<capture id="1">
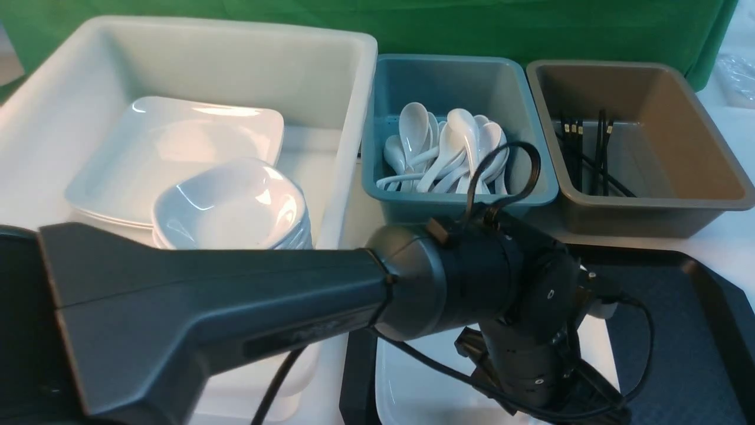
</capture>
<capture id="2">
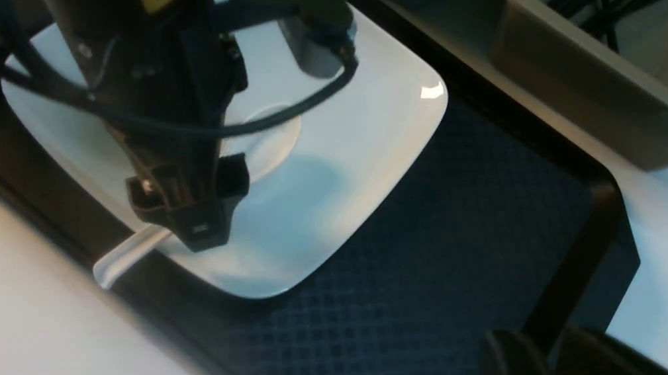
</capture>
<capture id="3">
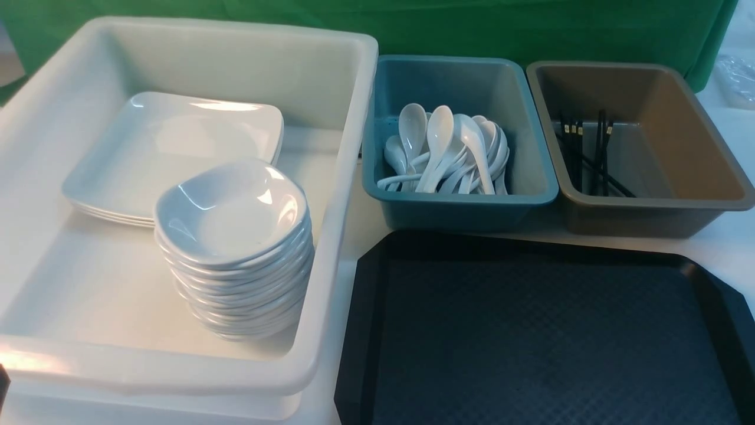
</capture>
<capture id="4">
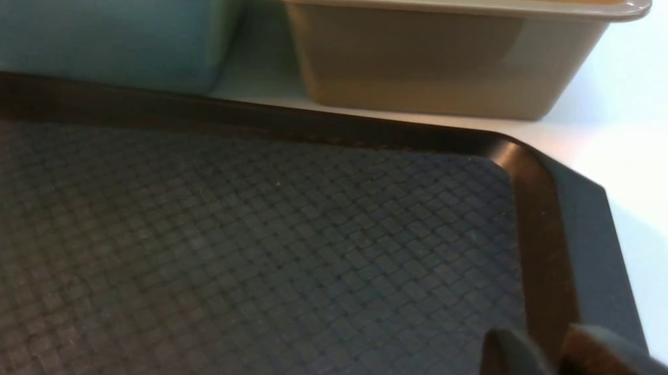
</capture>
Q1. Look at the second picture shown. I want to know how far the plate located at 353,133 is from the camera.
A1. 42.9 centimeters

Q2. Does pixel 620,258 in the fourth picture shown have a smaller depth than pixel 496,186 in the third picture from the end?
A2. yep

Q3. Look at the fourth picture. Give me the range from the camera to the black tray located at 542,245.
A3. 29.6 centimeters

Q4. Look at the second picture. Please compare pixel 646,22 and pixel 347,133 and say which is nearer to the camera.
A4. pixel 347,133

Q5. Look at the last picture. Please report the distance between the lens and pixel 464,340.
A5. 26.3 centimeters

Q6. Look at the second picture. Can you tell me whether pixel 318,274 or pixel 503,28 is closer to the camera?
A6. pixel 318,274

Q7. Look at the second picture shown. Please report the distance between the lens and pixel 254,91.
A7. 42.9 centimeters

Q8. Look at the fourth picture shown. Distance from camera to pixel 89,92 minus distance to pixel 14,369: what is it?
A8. 14.6 centimeters

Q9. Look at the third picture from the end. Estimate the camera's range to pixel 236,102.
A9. 42.3 centimeters

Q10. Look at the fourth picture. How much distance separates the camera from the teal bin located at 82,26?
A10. 36.8 centimeters

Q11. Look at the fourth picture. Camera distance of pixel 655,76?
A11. 45.5 centimeters

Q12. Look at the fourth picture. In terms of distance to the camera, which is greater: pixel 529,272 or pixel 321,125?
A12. pixel 321,125

